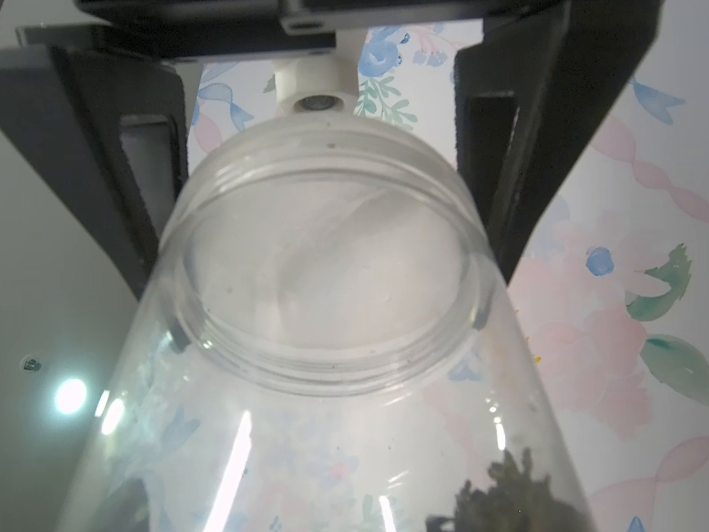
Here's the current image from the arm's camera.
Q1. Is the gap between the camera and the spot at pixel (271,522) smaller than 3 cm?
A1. nope

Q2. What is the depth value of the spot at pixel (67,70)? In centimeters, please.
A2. 7.4

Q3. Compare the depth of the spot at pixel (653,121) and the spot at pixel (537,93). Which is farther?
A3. spot at pixel (653,121)

